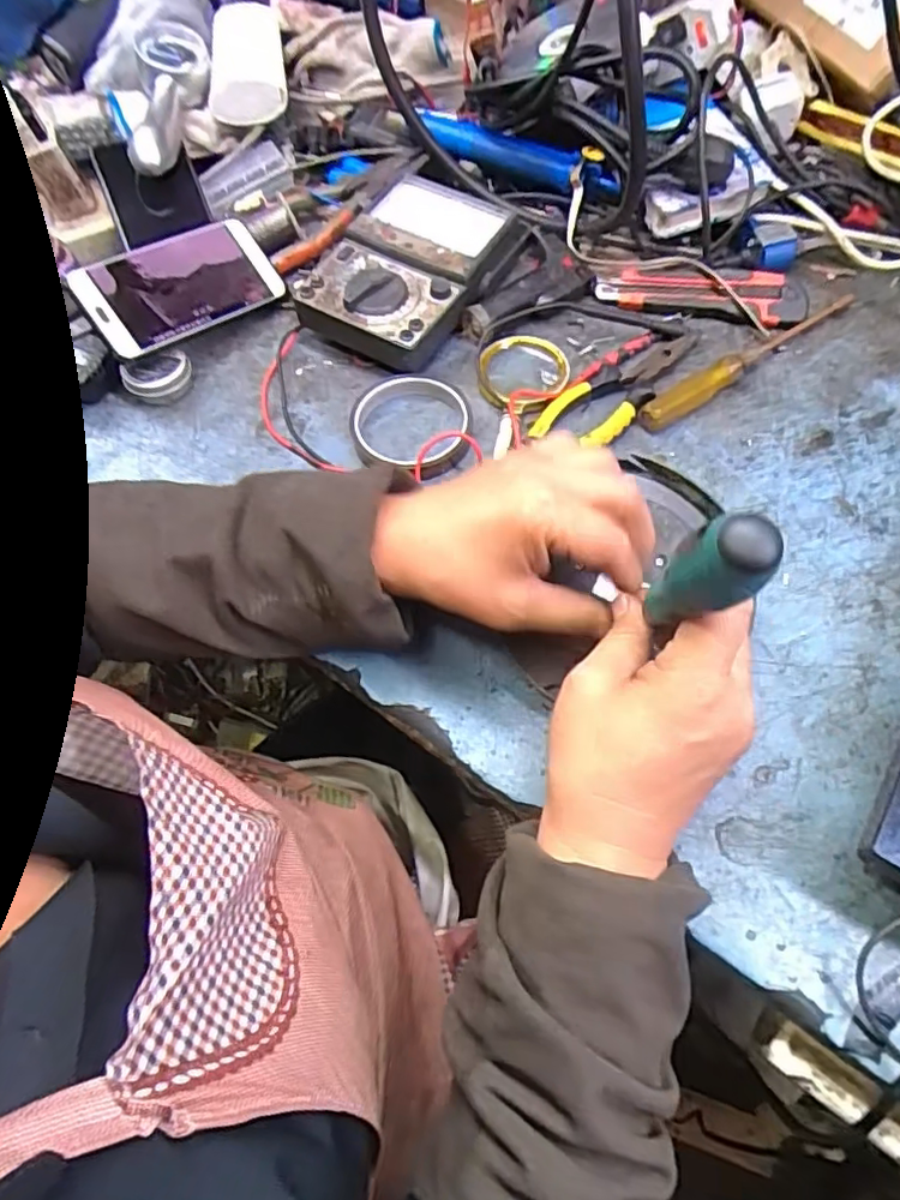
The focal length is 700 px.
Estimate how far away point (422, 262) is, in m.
0.540
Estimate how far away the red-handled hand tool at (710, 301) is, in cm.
55.6
